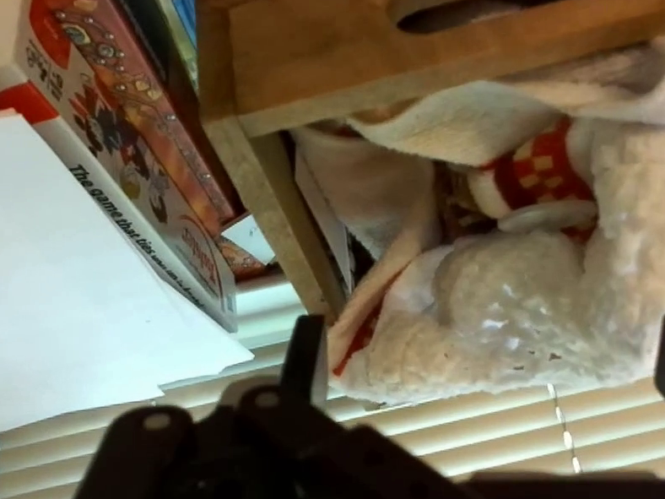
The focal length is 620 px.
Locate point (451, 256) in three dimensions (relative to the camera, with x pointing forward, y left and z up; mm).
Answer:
(238, -46, -3)

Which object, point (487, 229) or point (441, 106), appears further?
point (487, 229)

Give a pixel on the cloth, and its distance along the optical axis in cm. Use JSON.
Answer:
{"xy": [511, 317], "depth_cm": 21.3}

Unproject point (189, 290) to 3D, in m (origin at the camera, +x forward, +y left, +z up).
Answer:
(0.396, 0.089, -0.025)

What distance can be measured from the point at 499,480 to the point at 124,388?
42.3 centimetres

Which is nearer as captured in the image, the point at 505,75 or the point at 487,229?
the point at 505,75

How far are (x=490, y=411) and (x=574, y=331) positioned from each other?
0.28 meters

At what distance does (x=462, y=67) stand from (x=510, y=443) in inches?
13.67

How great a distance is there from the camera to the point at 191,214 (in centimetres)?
39.9

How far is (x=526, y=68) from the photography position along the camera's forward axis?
0.16m

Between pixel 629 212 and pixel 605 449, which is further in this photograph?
pixel 605 449

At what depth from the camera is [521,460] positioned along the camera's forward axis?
43.1cm

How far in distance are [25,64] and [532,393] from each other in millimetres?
381

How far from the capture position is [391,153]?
0.838 feet

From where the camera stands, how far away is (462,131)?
19.6 cm

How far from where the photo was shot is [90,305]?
362mm

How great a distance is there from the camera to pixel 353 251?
13.24 inches

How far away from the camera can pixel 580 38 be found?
0.515 feet
